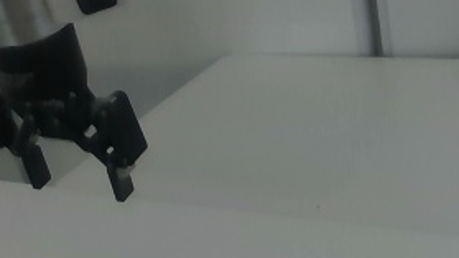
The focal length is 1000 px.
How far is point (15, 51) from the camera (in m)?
0.801
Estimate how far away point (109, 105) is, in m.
0.829
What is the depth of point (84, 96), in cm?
84.2
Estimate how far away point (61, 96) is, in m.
0.836
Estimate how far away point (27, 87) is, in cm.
81.2
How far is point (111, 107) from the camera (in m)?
0.827
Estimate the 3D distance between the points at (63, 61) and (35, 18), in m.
0.048
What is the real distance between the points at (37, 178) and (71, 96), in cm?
12.2
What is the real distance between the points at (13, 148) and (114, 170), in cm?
10.2
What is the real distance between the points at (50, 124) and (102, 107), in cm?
6.6
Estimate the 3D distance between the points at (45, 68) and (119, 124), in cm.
7.5
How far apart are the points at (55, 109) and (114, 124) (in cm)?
5.8
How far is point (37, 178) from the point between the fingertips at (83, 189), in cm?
4.5
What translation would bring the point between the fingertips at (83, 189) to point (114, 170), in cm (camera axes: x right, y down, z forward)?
3.7, -1.4, -4.6
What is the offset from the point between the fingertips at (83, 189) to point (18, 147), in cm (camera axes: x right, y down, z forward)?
-5.3, -3.7, -2.2
